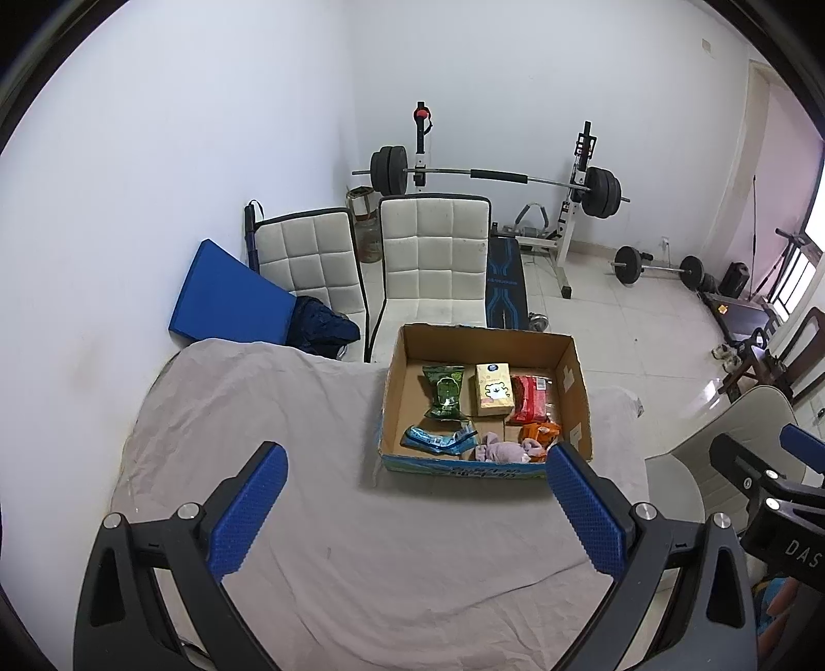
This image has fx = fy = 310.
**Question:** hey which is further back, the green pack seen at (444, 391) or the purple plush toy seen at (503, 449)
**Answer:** The green pack

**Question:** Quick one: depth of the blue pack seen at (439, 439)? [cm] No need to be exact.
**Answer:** ~53cm

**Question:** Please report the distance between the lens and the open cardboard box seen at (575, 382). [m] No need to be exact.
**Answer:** ~0.52m

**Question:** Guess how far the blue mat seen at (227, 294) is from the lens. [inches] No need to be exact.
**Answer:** ~32in

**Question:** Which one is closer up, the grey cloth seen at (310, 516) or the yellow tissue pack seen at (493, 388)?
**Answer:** The grey cloth

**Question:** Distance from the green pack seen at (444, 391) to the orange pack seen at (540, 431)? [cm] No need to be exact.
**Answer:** ~19cm

